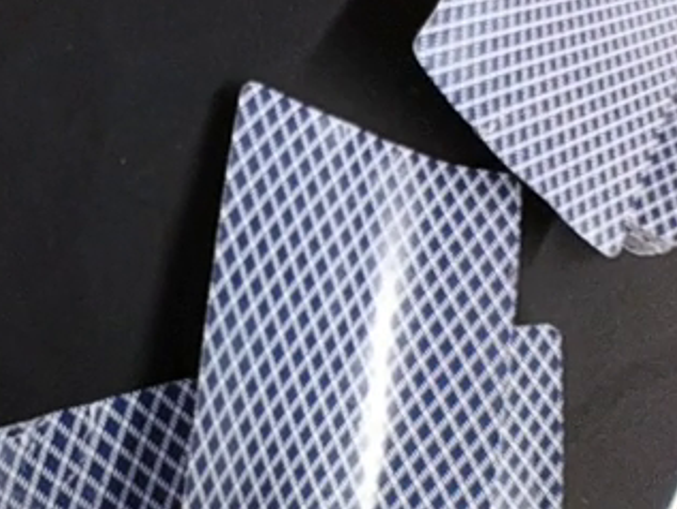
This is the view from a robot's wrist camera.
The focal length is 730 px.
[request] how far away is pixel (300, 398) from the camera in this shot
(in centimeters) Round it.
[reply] 12cm.
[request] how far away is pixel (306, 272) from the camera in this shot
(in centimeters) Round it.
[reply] 12cm.
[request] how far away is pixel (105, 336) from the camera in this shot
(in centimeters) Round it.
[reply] 11cm.
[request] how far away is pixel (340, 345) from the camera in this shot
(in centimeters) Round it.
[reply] 12cm.
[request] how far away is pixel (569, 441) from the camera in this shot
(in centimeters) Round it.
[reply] 15cm.
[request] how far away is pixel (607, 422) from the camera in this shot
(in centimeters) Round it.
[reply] 15cm.
